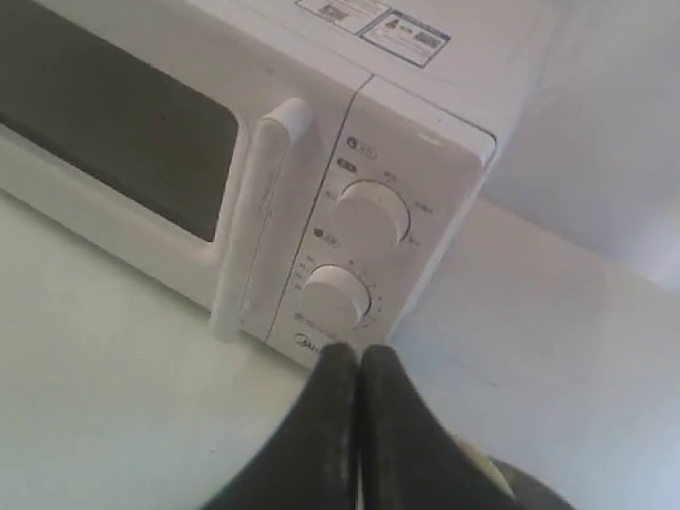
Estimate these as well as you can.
Of the two, the microwave located at (x=265, y=137) and point (x=622, y=246), the farther is point (x=622, y=246).
Looking at point (x=397, y=366) and point (x=237, y=459), the one further back is point (x=237, y=459).
Comparing how far point (x=128, y=173) and point (x=571, y=283) are from the camera, the nearer is point (x=128, y=173).
distance from the microwave located at (x=265, y=137) to point (x=286, y=325) is roughly 193 mm
The segment joining point (x=237, y=459) and point (x=128, y=173) has a length of 232 mm.
